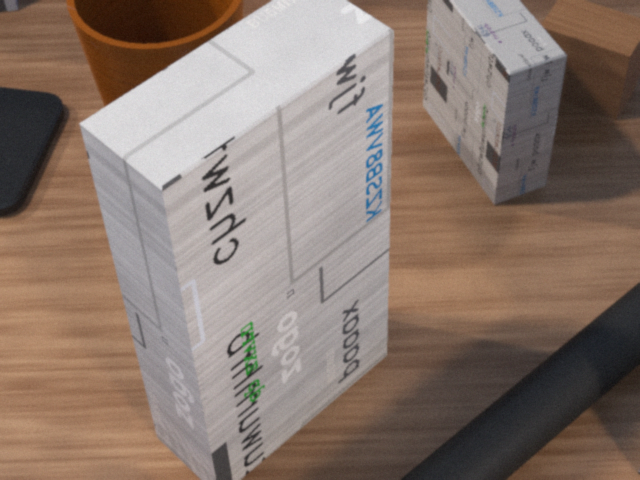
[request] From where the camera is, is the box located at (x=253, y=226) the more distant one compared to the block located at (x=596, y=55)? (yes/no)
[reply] no
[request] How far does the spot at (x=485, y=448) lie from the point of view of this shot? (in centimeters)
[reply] about 45.8 cm
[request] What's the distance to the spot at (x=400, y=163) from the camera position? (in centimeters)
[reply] about 58.5 cm
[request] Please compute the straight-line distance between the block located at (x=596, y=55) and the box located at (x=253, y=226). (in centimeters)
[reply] about 25.5 cm
